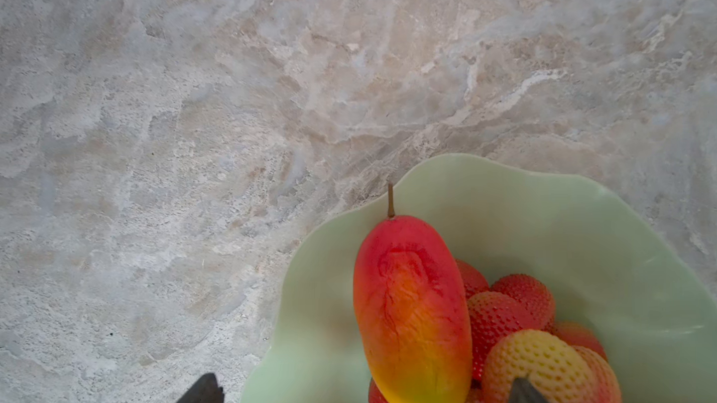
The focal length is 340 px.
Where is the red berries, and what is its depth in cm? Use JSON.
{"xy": [540, 366], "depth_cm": 11.8}
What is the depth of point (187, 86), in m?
0.232
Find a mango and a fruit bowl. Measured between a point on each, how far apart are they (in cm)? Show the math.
Mango: at (412, 325), depth ≈ 12.2 cm
Fruit bowl: at (587, 235), depth ≈ 17.1 cm
Offset across the image ≈ 9.6 cm
Depth offset = 17.1 - 12.2 = 4.9 cm
Straight-line distance = sqrt(offset across the image^2 + depth offset^2) = sqrt(9.6^2 + 4.9^2) = 10.8 cm
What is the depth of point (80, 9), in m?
0.239
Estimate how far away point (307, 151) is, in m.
0.226
